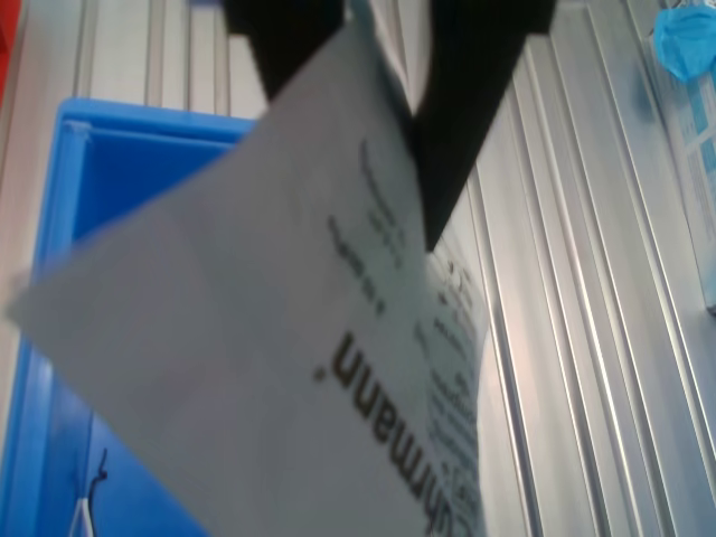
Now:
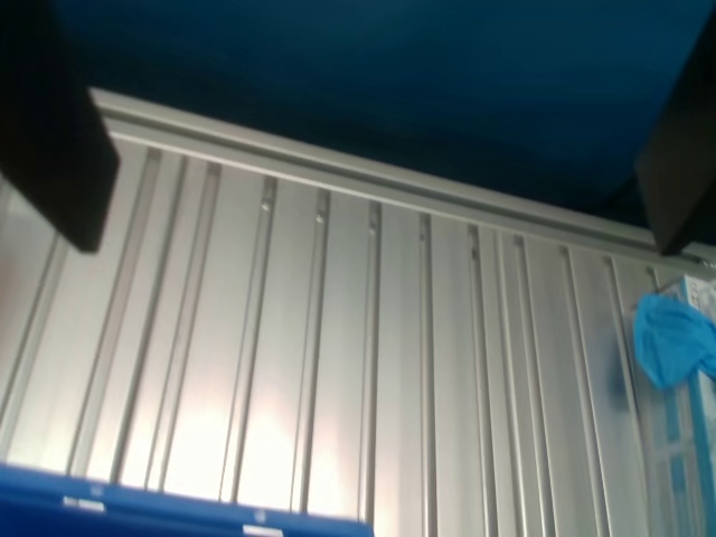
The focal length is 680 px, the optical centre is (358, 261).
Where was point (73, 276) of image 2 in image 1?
[110, 41]
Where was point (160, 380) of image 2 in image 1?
hidden
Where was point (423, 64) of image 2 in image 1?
out of view
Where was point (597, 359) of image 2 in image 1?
[621, 81]
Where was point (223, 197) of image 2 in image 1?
out of view
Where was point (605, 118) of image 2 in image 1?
out of view
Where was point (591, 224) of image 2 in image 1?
out of view
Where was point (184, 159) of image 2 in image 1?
out of view
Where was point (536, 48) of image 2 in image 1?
out of view
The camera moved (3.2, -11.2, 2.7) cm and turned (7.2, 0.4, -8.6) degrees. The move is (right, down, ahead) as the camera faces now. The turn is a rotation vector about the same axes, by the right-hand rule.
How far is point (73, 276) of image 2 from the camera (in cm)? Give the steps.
In image 1: (110, 41)
Lens distortion: small
Corrected for the turn = (110, 41) rotated by (-7.2, -0.4, 8.6) degrees = (142, 98)
Parallax in y = 98 − 276 = -178 px
Pixels from centre = 98 − 261 = -163 px
Depth = (focal length × move down − pixels from centre × move ahead) ÷ parallax = (680 × (-11.2) − (-163) × 2.7) ÷ (-178) = (-7616 − (-440.1)) ÷ (-178) = -7175.9 ÷ (-178) = 40.3 cm
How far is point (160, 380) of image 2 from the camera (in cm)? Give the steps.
In image 1: hidden, so can't triangulate
Depth ≈ 39.6 cm
